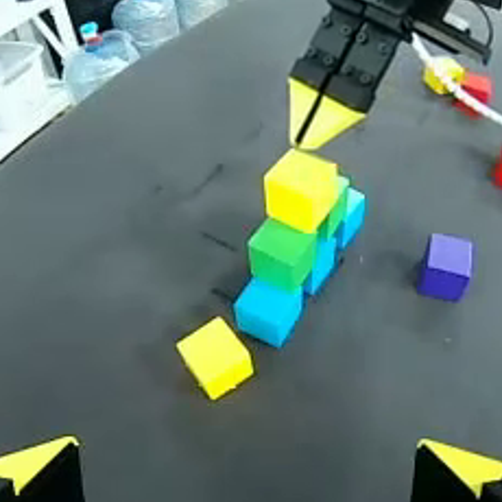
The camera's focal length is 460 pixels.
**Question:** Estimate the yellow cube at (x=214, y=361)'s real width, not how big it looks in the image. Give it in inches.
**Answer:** It's about 1.3 inches across.

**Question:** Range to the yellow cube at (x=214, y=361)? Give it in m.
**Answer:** 0.248 meters from the camera.

